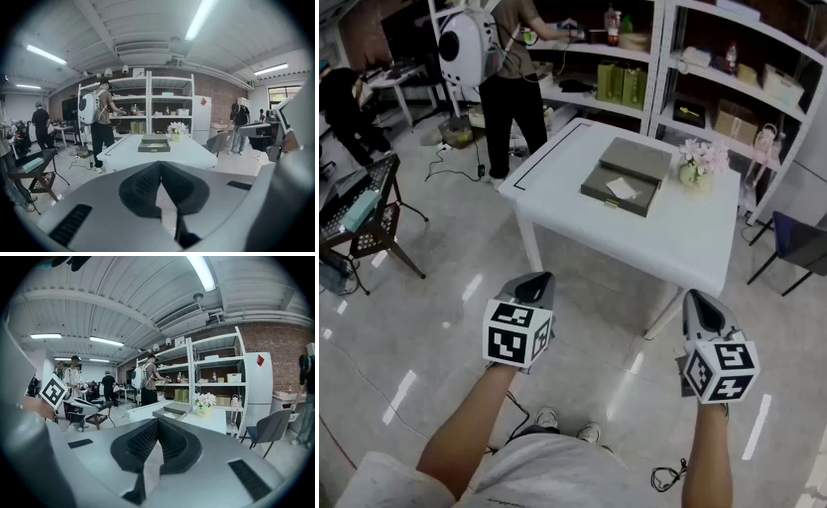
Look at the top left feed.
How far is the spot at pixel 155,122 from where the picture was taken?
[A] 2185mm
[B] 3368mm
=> A
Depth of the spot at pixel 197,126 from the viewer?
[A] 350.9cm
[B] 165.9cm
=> B
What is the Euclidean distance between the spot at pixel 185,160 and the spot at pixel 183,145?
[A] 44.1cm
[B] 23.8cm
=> B
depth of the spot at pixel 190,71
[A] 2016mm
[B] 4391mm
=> A
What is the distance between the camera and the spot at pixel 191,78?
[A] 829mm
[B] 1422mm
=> B
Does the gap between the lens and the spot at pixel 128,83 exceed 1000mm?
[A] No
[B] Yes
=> B
